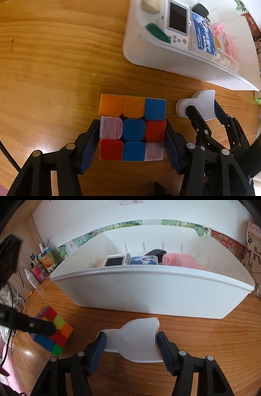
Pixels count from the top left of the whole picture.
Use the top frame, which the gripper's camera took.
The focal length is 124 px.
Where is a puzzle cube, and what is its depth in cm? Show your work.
Position in the image: (132, 129)
Edge pixels: (122, 129), (145, 130)
Size in the image = √((145 - 122)² + (130 - 129)²) = 23 px
Real size ≈ 1.7 cm
Depth = focal length × real size / size in the image = 124 × 1.7 / 23 = 9.2 cm
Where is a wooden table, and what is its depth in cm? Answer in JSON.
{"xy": [49, 56], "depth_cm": 13.4}
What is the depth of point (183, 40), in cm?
17.6
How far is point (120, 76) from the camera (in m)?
0.159
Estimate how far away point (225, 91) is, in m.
0.222
